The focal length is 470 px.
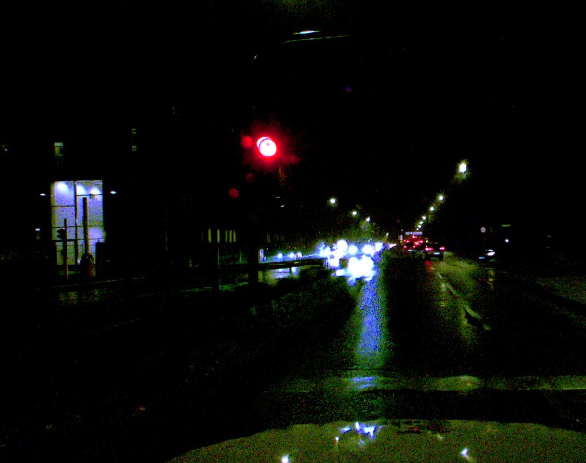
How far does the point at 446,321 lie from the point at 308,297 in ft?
12.8

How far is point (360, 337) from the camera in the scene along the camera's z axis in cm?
773

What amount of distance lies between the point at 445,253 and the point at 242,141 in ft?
109

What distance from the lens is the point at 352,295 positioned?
13.7m

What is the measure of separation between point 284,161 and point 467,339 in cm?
463

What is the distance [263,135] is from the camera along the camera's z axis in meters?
9.23

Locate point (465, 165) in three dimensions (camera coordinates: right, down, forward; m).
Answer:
(19.30, -7.51, 50.39)

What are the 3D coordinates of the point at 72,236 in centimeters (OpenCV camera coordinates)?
(-1277, 33, 3195)

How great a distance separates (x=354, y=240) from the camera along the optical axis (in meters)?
42.1

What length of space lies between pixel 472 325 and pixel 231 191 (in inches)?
2385

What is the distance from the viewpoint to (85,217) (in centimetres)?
3234

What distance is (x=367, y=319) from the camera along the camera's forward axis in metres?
9.41

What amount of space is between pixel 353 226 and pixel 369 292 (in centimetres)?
2792

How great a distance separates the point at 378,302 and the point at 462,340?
5.21 metres

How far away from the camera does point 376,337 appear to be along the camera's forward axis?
24.7ft

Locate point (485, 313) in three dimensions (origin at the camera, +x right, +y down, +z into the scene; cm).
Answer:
(405, 174, 935)

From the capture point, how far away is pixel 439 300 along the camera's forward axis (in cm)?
1188

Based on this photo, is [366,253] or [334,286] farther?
[366,253]

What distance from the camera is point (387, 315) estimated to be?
388 inches
